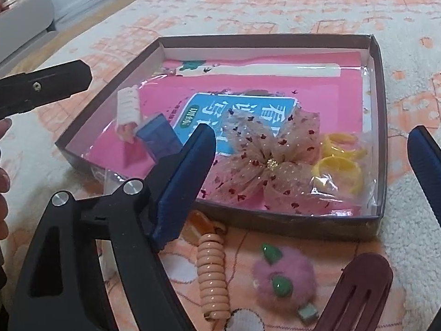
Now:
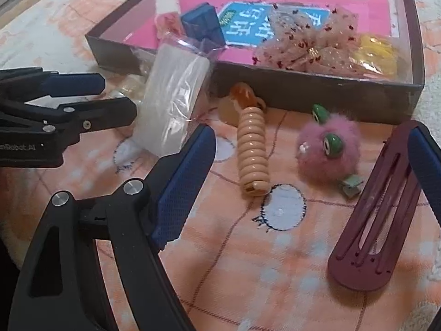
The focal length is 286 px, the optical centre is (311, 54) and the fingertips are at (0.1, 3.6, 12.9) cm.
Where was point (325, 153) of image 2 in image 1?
[274, 293]
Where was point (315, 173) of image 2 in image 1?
[269, 306]
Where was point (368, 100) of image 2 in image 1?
[324, 228]
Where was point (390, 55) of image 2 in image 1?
[353, 164]
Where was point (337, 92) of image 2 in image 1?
[289, 226]
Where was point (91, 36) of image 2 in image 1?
[62, 140]
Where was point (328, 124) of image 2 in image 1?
[277, 264]
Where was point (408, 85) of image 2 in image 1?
[364, 216]
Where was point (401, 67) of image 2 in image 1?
[365, 180]
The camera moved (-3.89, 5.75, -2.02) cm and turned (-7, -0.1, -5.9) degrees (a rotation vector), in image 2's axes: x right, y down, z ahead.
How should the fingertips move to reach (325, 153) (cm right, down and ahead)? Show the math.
Same point in image 1: (274, 293)
Lens distortion: too large to triangulate
Depth ≈ 14.5 cm
Right of the camera ≈ 0.7 cm
Down from the camera ≈ 5.2 cm
Offset = (right, down, depth) − fingertips = (0.7, 5.2, 14.5) − (0.1, 3.6, 12.9) = (0.6, 1.6, 1.6) cm
Would the fingertips close on that exact spot? no
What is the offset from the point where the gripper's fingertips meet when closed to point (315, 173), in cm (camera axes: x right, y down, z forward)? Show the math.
Same point in image 1: (269, 306)
Lens distortion: too large to triangulate
Depth ≈ 14.9 cm
Right of the camera ≈ 0.2 cm
Down from the camera ≈ 6.6 cm
Offset = (right, down, depth) − fingertips = (0.2, 6.6, 14.9) − (0.1, 3.6, 12.9) = (0.1, 3.0, 2.0) cm
Would the fingertips close on that exact spot? no
